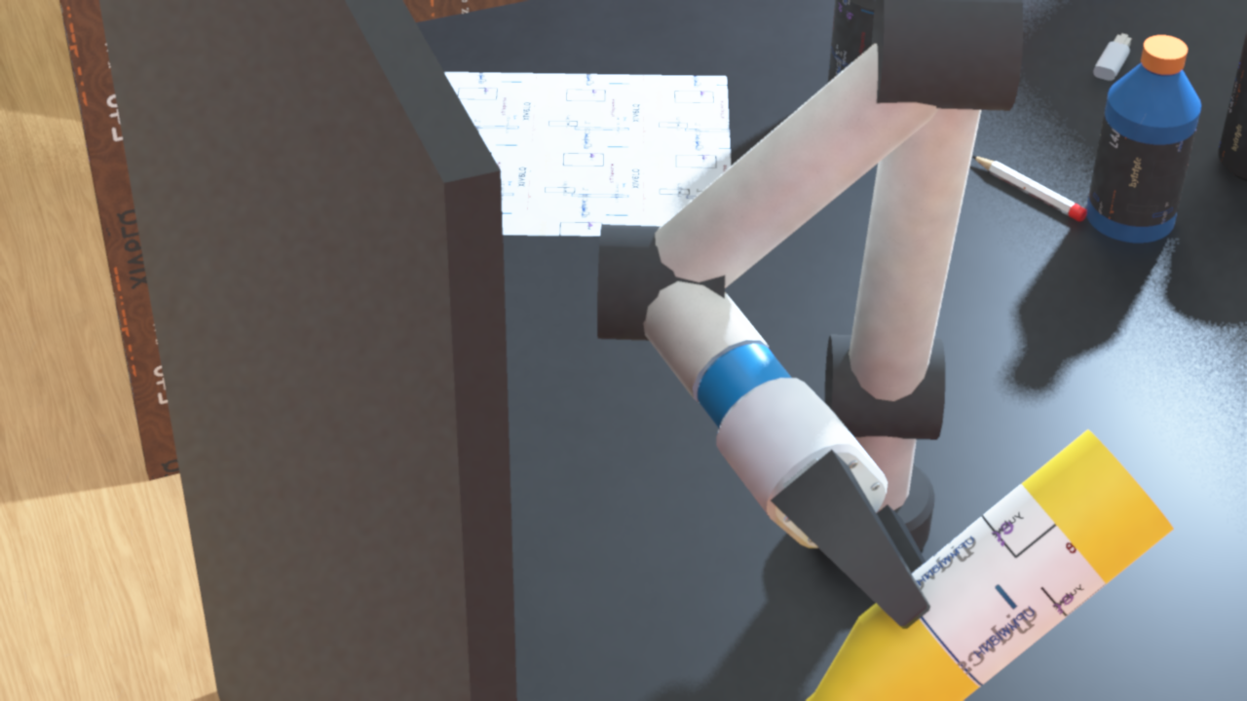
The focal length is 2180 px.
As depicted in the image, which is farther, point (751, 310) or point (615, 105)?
point (615, 105)

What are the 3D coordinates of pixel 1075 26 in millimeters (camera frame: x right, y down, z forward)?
(378, -271, 1821)

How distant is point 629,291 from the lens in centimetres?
112.5

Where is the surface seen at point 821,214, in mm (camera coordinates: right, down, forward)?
(148, -101, 1623)

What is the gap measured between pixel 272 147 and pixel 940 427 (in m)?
0.449

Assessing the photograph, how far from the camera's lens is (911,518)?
1337 millimetres

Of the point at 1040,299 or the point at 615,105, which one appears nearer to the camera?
the point at 1040,299

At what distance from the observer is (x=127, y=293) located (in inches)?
90.86

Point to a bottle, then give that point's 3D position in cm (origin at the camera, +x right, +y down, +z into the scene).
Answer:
[1145, 146], at (37.1, -14.5, 154.6)

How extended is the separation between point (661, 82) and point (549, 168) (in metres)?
0.147

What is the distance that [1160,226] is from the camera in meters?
1.597

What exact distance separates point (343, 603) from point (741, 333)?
0.893 feet

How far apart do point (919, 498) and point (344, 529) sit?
15.77 inches

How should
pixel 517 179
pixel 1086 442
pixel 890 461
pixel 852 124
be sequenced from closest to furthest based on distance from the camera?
pixel 1086 442 < pixel 852 124 < pixel 890 461 < pixel 517 179

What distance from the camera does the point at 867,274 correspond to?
1.197 metres

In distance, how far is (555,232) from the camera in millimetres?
1603

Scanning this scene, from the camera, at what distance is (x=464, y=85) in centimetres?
174.4

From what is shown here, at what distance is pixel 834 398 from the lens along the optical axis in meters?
1.272
